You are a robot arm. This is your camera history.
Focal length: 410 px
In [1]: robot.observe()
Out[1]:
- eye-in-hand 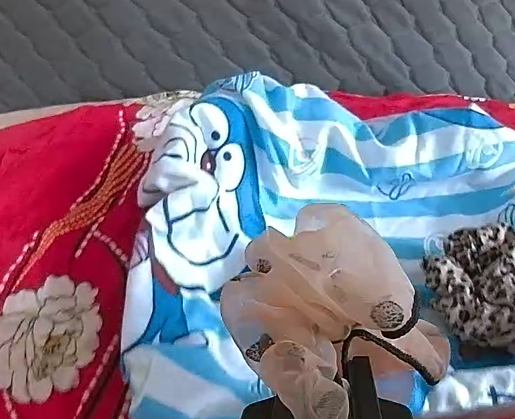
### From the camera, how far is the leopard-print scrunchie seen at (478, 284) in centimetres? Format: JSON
{"answer_cm": 23.2}

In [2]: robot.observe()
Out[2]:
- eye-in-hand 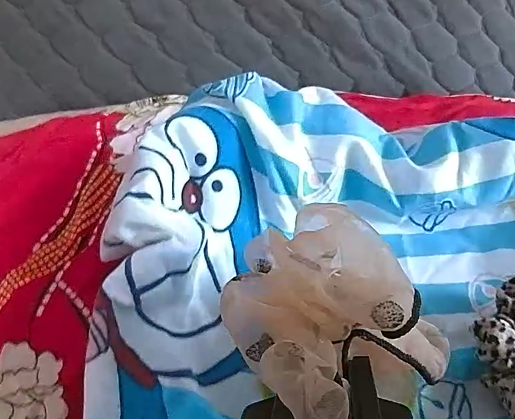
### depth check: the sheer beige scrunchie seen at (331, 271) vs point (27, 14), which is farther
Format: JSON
{"answer": "point (27, 14)"}

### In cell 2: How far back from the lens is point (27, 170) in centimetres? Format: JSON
{"answer_cm": 32.0}

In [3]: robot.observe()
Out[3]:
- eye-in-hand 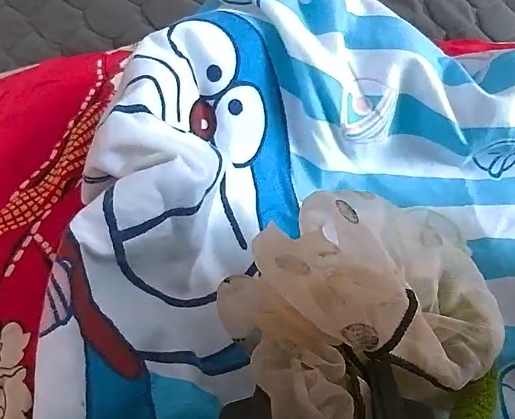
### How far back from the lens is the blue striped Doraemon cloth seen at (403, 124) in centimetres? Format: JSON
{"answer_cm": 19.2}

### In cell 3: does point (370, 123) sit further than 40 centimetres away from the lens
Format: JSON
{"answer": false}

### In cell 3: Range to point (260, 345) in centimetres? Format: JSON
{"answer_cm": 10.0}

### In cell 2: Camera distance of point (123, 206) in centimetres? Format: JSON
{"answer_cm": 18.1}

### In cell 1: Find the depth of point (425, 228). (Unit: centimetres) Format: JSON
{"answer_cm": 30.9}

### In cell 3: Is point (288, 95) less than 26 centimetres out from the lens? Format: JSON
{"answer": true}

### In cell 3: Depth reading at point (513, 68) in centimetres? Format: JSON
{"answer_cm": 17.4}

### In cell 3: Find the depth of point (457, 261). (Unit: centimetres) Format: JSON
{"answer_cm": 11.4}

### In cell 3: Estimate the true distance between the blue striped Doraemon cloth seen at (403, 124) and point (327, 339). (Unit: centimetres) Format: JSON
{"answer_cm": 13.4}

